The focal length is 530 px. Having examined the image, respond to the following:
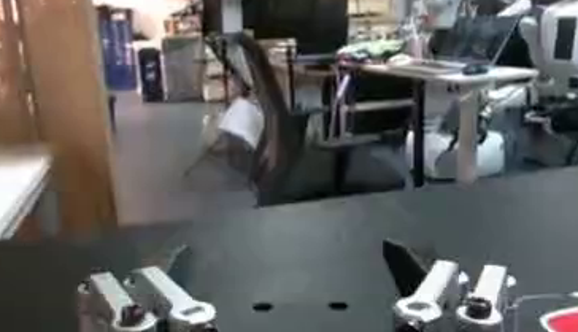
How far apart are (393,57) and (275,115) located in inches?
33.18

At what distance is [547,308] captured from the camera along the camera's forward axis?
45.9 cm

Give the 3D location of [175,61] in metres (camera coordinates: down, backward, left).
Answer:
(-1.281, -6.266, 1.388)

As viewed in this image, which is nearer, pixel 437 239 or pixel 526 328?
pixel 526 328

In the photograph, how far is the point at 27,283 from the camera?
55.0cm

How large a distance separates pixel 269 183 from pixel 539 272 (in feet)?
4.517

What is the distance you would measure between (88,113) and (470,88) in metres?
1.280

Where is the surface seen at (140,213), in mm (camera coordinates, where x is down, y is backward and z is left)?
(280, -3101, 884)

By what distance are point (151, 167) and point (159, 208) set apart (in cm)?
92.2

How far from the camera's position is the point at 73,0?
40.47 inches

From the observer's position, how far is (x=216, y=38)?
3.550m

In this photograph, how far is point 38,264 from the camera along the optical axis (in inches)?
23.17

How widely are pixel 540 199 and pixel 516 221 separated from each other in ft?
0.267

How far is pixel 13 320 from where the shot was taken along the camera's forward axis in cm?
48.7

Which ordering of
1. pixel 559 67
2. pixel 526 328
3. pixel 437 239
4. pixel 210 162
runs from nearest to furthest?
pixel 526 328 < pixel 437 239 < pixel 559 67 < pixel 210 162

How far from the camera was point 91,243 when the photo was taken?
0.638 meters

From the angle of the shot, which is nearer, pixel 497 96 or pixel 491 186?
pixel 491 186

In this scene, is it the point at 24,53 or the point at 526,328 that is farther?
the point at 24,53

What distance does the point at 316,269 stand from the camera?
1.802ft

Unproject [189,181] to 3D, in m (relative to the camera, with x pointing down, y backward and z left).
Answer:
(0.106, -3.633, 0.693)

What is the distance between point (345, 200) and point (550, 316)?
12.34 inches

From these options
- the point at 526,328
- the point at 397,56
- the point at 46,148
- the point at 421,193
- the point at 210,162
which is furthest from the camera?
the point at 210,162

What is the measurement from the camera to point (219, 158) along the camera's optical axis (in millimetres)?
4148
